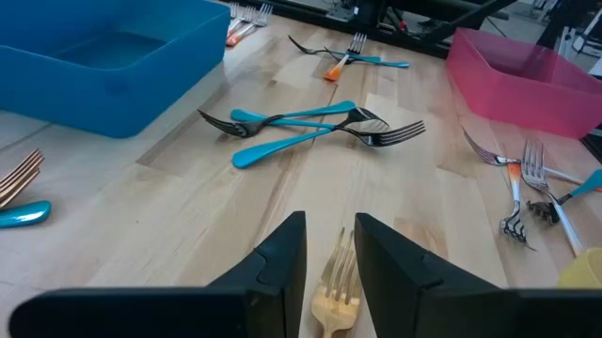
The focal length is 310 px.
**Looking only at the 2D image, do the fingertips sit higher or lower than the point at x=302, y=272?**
higher

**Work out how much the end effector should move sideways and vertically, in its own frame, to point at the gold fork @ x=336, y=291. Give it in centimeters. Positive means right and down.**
+1.0, +8.3

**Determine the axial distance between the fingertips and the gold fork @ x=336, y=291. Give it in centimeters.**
6.0

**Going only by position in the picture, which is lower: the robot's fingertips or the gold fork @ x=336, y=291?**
the gold fork @ x=336, y=291

